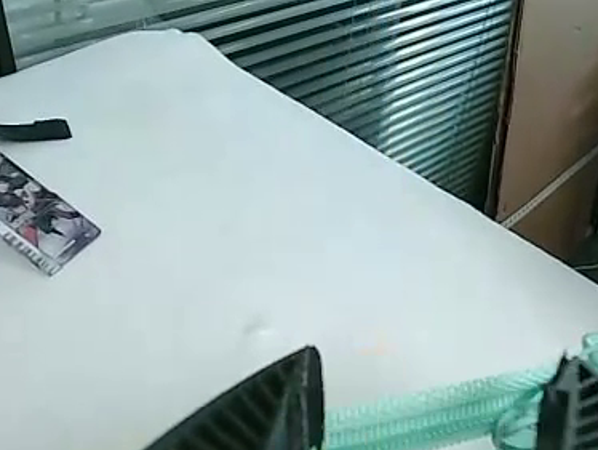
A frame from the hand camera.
Depth of the printed tag seen at column 13, row 208 minus depth of the point at column 61, row 420? 9.6 centimeters
Say how far the printed tag seen at column 13, row 208 is from the point at column 163, row 273. 10.2 centimeters
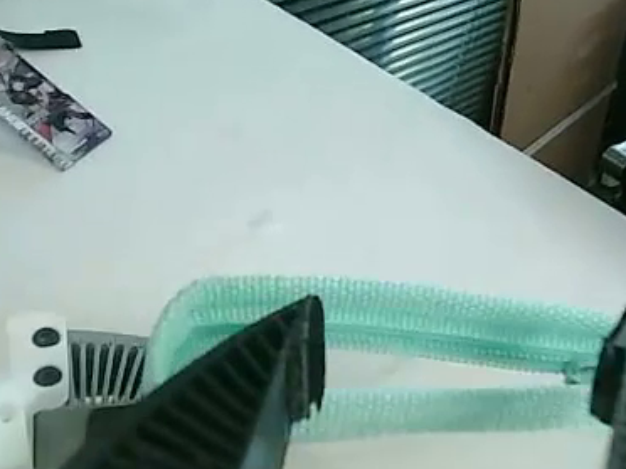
Say how far the zipper seen at column 453, row 310 is from the point at column 53, row 170. 39.0 centimeters
